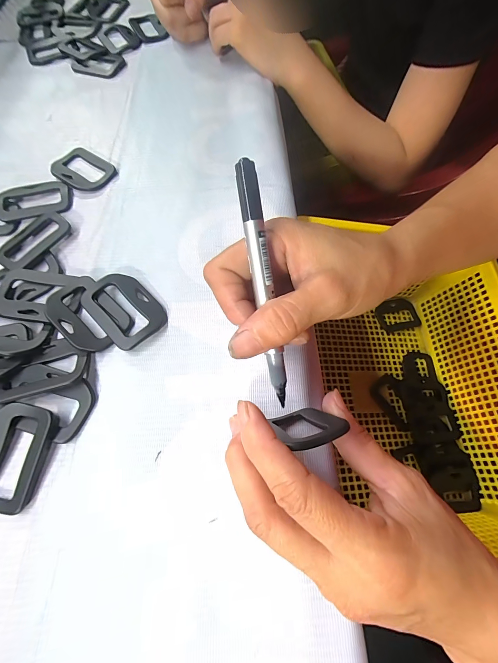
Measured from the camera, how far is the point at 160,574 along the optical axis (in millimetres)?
164

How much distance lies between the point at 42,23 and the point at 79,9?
55 millimetres

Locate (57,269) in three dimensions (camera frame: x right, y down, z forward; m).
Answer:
(-0.154, -0.050, 0.242)

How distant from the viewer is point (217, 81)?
1.104 feet

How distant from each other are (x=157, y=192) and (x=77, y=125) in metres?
0.144

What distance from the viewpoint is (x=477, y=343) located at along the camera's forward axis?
32.7cm

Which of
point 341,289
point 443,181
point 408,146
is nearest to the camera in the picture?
point 341,289

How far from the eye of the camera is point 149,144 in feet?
0.995

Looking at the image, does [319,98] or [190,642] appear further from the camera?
[319,98]

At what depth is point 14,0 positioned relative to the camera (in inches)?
16.79

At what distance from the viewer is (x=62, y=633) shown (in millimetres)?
154

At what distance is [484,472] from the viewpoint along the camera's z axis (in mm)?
310

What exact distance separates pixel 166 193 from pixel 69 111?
0.586 feet

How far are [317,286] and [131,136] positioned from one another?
0.959 ft

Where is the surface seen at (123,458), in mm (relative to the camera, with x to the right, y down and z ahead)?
(-78, 79, 187)

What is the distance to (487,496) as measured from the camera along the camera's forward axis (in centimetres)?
30.6

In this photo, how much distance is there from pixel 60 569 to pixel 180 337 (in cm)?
14.7

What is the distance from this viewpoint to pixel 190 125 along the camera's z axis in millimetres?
310

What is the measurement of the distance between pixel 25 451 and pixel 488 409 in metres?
0.404

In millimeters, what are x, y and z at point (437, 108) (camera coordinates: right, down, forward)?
(233, -276, 373)

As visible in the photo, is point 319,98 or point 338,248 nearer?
point 338,248

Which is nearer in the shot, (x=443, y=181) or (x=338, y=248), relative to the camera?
(x=338, y=248)

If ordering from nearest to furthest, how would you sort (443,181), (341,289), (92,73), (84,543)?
(341,289), (84,543), (92,73), (443,181)
